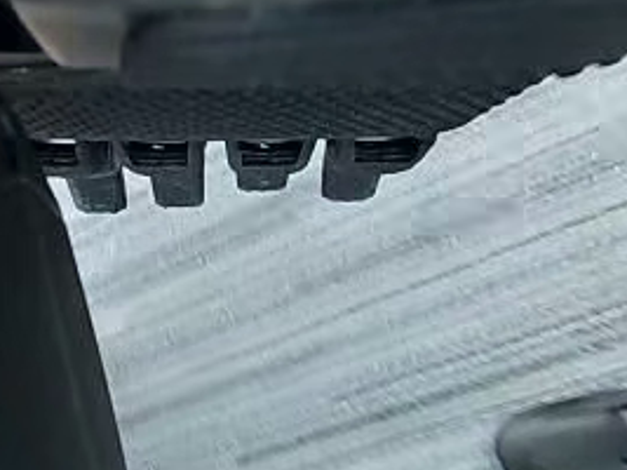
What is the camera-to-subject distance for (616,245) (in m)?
0.568

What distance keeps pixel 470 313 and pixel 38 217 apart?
55.6 cm

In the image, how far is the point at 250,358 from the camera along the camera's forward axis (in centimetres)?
64.9

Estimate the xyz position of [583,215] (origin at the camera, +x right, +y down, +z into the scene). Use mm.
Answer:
(205, -12, 581)

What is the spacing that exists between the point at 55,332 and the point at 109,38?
25 mm

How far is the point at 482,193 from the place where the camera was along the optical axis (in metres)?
0.609

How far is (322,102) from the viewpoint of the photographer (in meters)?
0.075

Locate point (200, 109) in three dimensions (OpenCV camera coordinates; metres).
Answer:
(-0.012, -0.013, 0.075)

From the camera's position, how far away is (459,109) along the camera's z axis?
8.0 cm

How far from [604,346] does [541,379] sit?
0.166 feet

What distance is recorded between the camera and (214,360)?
66.1 cm

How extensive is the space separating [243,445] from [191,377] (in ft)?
0.280

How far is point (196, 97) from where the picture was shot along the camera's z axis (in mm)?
72

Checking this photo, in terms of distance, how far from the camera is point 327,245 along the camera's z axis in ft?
2.118

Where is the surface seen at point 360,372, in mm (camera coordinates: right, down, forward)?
(41, 119, 612)

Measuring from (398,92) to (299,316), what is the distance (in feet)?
1.890

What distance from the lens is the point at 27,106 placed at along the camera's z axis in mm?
67

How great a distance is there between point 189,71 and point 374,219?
577 millimetres
